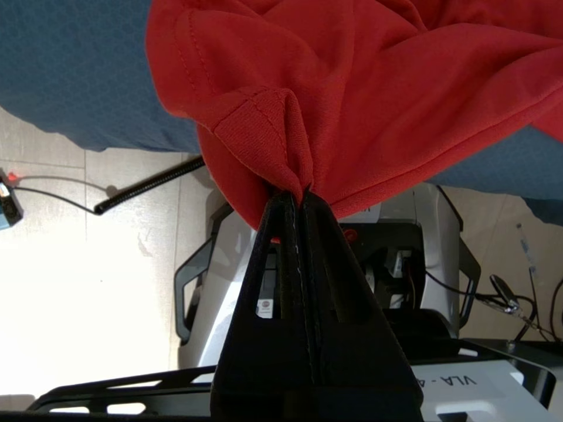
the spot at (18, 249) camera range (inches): 29.1
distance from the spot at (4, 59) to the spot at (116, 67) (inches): 2.0
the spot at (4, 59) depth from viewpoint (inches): 6.5
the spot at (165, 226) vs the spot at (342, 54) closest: spot at (342, 54)
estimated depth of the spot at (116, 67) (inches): 6.8
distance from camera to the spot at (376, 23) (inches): 7.1
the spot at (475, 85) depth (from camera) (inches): 7.2
